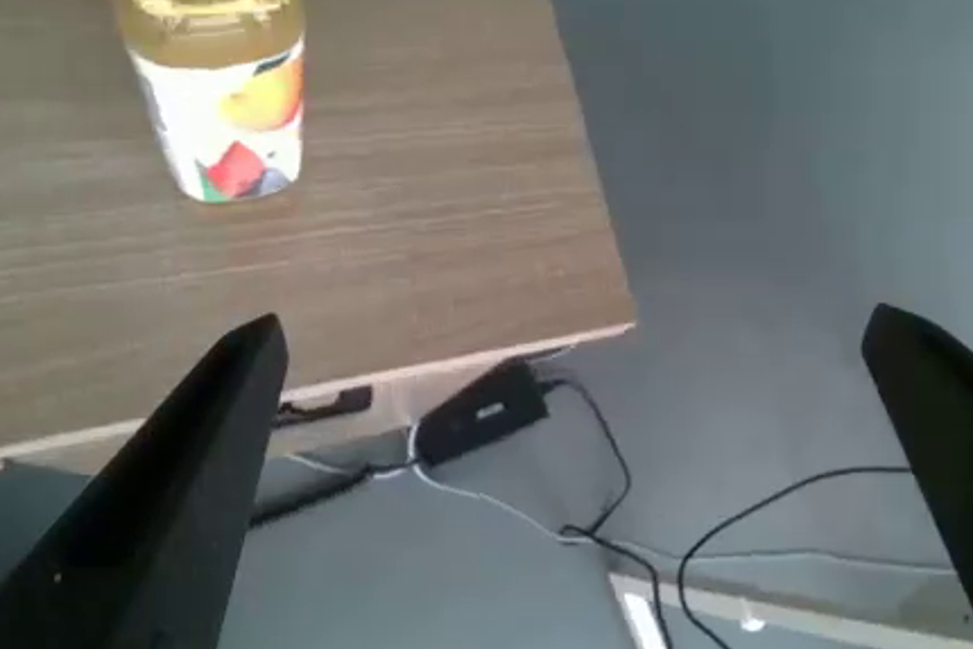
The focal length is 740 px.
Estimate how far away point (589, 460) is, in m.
1.172
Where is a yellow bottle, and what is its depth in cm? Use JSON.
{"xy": [216, 82], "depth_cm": 24.0}
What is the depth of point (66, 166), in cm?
34.1
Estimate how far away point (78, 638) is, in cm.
6.7
